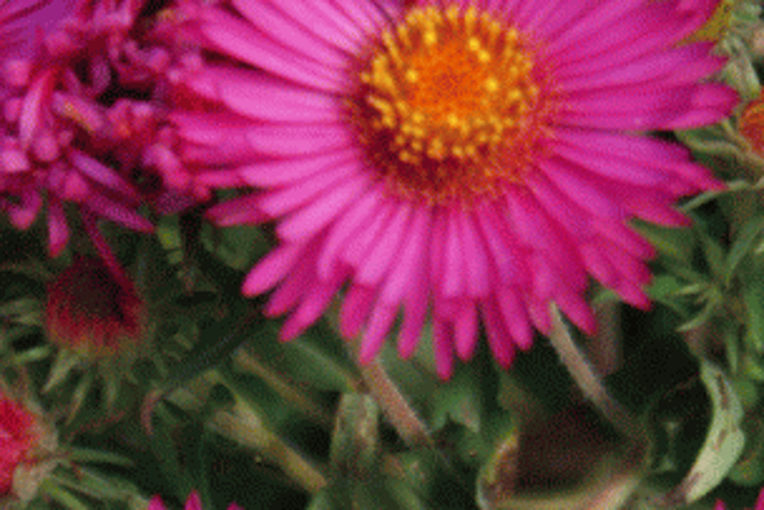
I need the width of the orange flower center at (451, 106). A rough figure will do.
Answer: 13mm
